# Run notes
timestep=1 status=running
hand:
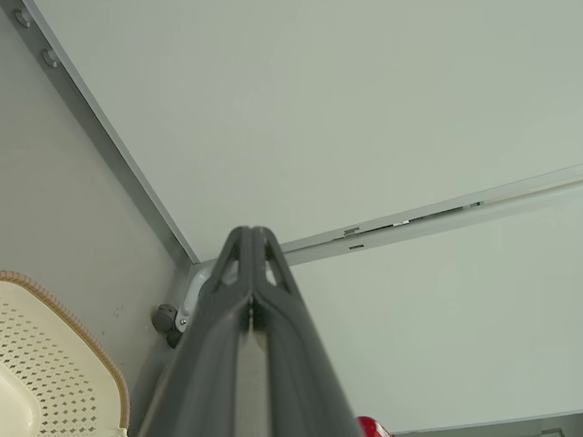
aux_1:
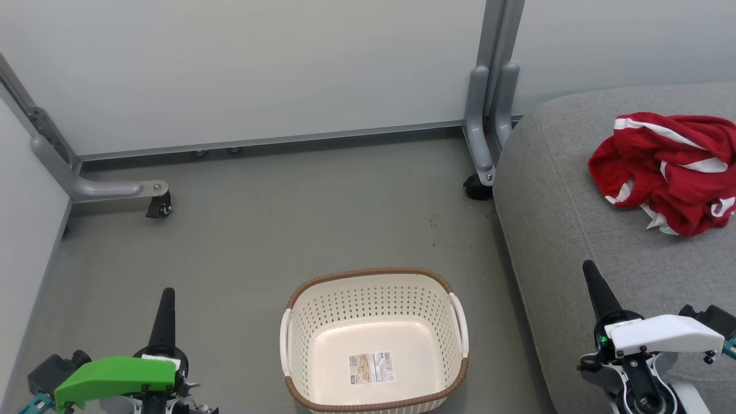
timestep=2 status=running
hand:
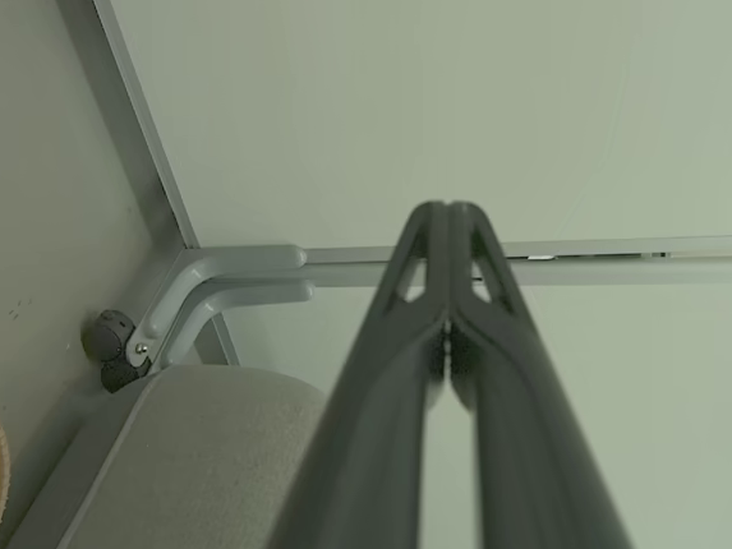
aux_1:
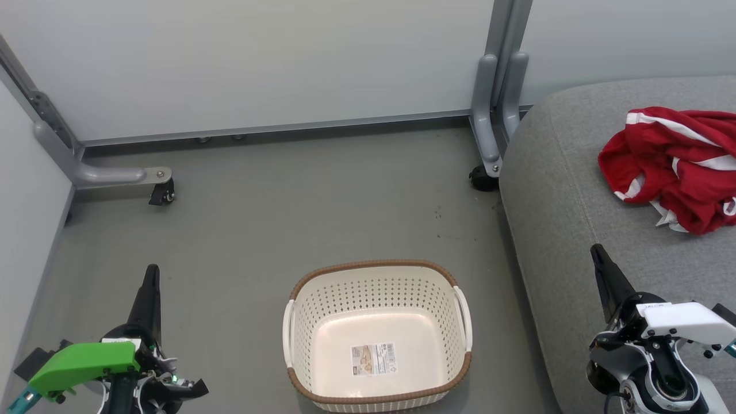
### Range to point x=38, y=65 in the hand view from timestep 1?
Approx. 67 cm.

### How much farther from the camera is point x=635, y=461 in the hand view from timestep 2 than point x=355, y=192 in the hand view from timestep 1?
34 cm.

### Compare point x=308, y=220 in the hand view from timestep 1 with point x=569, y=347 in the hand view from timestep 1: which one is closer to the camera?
Point x=308, y=220 in the hand view from timestep 1.

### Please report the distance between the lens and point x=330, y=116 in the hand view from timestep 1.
Approx. 74 cm.

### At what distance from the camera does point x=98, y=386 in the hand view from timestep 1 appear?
Approx. 48 cm.

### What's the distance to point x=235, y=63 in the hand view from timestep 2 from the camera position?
Approx. 76 cm.

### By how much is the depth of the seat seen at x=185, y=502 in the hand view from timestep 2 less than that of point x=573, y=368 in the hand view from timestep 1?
58 cm.

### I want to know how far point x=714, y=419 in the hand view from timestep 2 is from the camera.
Approx. 108 cm.

